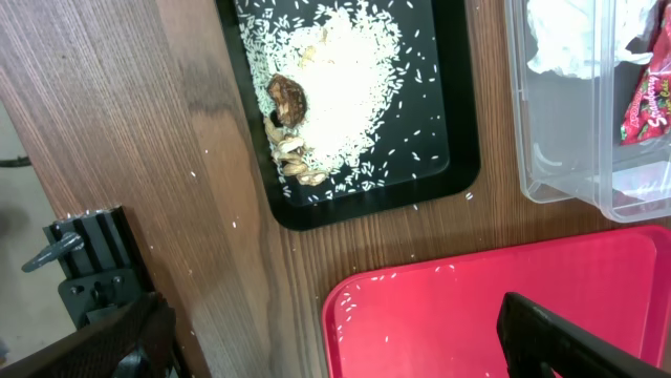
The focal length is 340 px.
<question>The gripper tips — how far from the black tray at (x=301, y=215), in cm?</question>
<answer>The gap is 23.5 centimetres.</answer>
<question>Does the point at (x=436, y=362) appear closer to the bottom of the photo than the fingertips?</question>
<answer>Yes.</answer>
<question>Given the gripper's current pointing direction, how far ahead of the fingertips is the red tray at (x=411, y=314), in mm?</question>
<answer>Around 209 millimetres to go.</answer>
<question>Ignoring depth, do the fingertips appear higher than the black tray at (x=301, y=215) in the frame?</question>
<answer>No.</answer>
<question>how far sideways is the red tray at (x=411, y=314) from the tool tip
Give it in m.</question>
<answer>0.084 metres to the right, more or less.</answer>
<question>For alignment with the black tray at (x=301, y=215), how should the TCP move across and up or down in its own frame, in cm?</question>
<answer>It's 3.3 centimetres to the left and 9.4 centimetres down in the gripper's frame.</answer>
